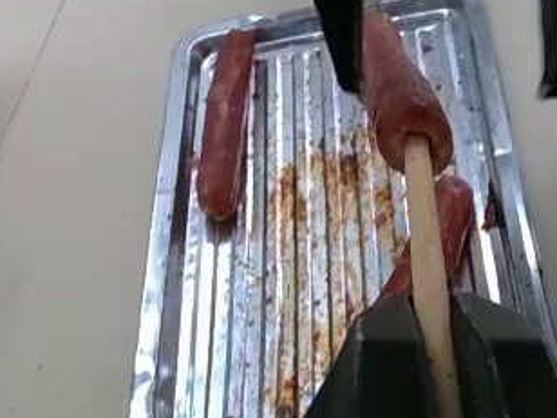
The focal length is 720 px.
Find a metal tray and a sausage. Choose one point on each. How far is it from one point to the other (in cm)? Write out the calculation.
Metal tray: pixel (250, 304), depth ~ 25.2 cm
Sausage: pixel (404, 107), depth ~ 12.7 cm
Difference in the image plane ~ 6.4 cm
Depth difference = 25.2 - 12.7 = 12.5 cm
Distance = sqrt(difference in the image plane**2 + depth difference**2) = sqrt(6.4**2 + 12.5**2) = 14.0 cm
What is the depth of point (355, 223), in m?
0.26
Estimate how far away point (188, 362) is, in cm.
24.6
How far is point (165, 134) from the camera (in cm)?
30.6
